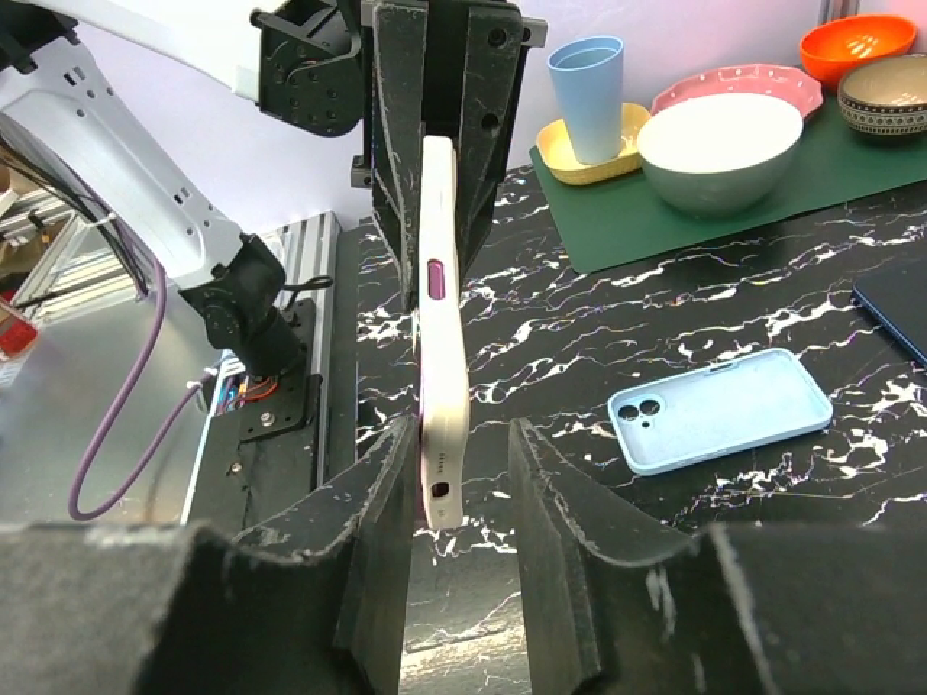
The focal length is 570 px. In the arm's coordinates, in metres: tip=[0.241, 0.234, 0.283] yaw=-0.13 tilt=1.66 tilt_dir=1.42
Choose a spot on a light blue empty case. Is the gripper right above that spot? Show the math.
Light blue empty case: pixel (719, 411)
Spot straight below the gripper: (462, 427)
Error right in the picture ≈ 0.136 m
Error up in the picture ≈ 0.187 m
Picture right, in the arm's axes = (cos(yaw), sin(yaw)) = (cos(-0.13), sin(-0.13)) = (0.992, -0.130)
Picture up, in the arm's axes = (-sin(yaw), cos(yaw)) = (0.130, 0.992)
Move = error right · picture right + error up · picture up = 0.136 · (0.992, -0.130) + 0.187 · (0.130, 0.992) = (0.159, 0.168) m
Goal = tip + move = (0.241, 0.234) + (0.159, 0.168) = (0.400, 0.402) m
Distance to move = √(0.159² + 0.168²) = 0.231 m
Lined up (within 0.02 m)? 0.231 ≥ 0.02, so no
